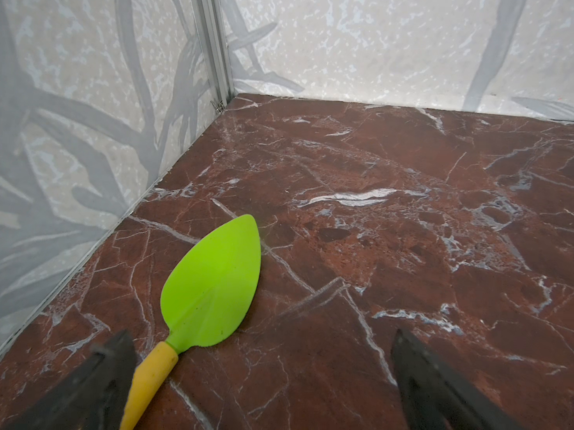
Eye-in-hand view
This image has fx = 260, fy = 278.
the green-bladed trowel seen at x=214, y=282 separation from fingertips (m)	0.118
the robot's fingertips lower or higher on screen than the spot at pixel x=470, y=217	lower
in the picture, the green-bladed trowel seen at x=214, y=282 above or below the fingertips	above
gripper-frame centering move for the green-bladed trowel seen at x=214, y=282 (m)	left by 0.036, down by 0.061
